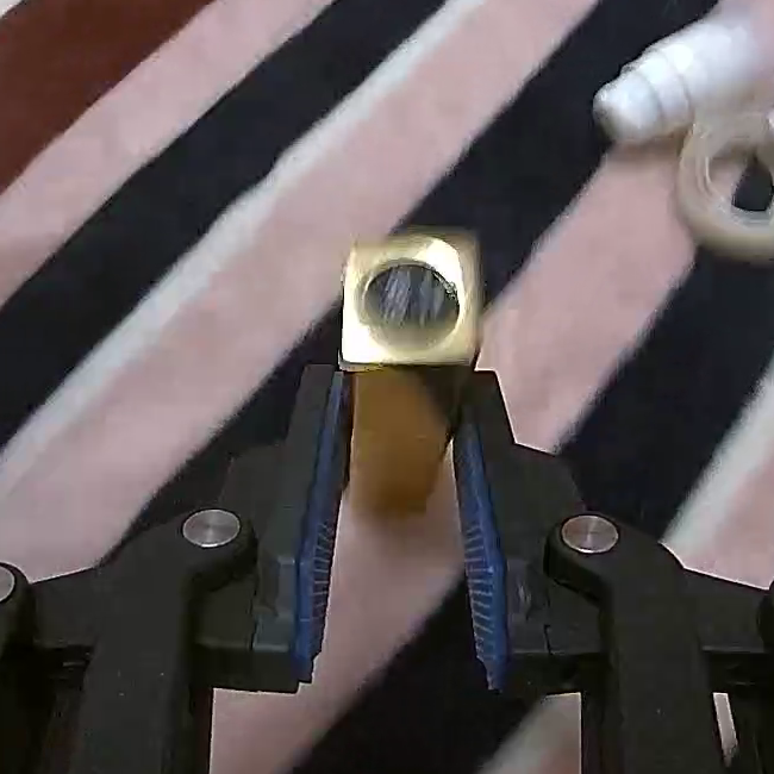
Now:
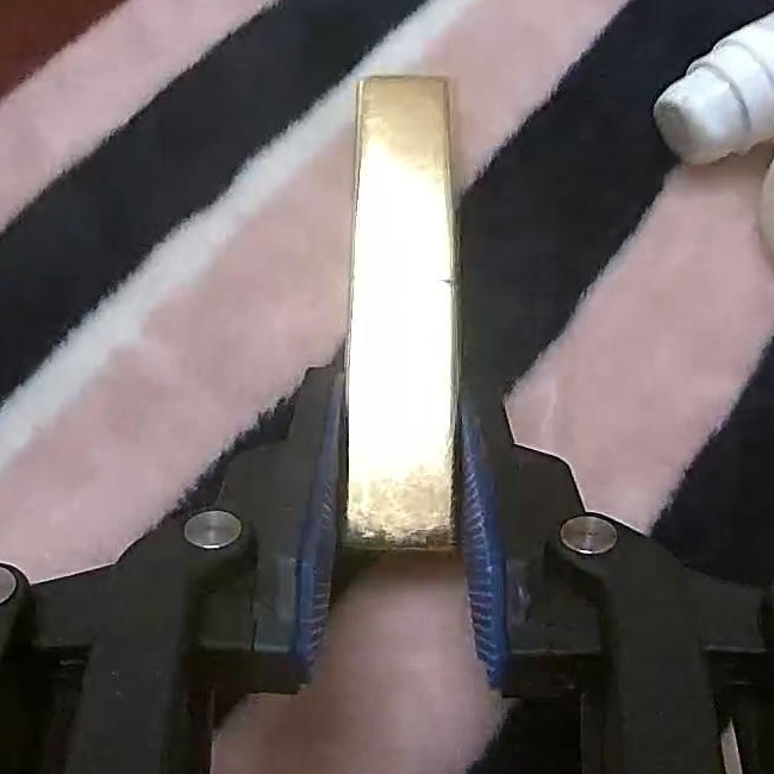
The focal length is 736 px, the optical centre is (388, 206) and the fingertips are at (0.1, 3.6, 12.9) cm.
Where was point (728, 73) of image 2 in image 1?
[648, 77]
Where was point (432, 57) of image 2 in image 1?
[423, 71]
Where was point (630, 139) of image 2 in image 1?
[575, 128]
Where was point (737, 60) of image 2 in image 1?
[656, 66]
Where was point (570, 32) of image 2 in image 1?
[532, 48]
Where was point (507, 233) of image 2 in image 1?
[476, 204]
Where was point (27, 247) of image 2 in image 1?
[117, 224]
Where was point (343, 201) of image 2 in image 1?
[354, 184]
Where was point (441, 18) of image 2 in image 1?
[431, 38]
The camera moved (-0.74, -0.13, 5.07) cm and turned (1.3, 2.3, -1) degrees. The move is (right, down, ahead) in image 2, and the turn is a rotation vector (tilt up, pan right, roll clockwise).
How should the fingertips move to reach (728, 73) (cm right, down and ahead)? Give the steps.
Match in image 1: (648, 77)
Lens distortion: too large to triangulate
Depth ≈ 13.8 cm
Right of the camera ≈ 7.0 cm
Down from the camera ≈ -2.7 cm
Offset = (right, down, depth) − fingertips = (7.0, -2.7, 13.8) − (0.1, 3.6, 12.9) = (6.9, -6.3, 0.9) cm
Between the fingers? no
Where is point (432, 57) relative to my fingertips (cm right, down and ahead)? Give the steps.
Match in image 1: (423, 71)
Lens distortion: small
Corrected for the turn = (423, 71) rotated by (-1.3, -2.3, 1) degrees = (396, 89)
Shift in x = 396 − 432 = -36 px
Pixels from centre = 396 − 388 = 8 px
Depth = (focal length × move right − pixels from centre × move ahead) ÷ shift = (736 × (-0.74) − 8 × 5.07) ÷ (-36) = (-544.64 − 40.56) ÷ (-36) = -585.2 ÷ (-36) = 16.3 cm
Right of the camera = (x − centre x) × depth ÷ focal length = (432 − 388) × 16.3 ÷ 736 = 1.0 cm
Down from the camera = (y − centre y) × depth ÷ focal length = (57 − 206) × 16.3 ÷ 736 = -3.3 cm
Offset = (right, down, depth) − fingertips = (1.0, -3.3, 16.3) − (0.1, 3.6, 12.9) = (0.9, -6.9, 3.4) cm
Between the fingers? no
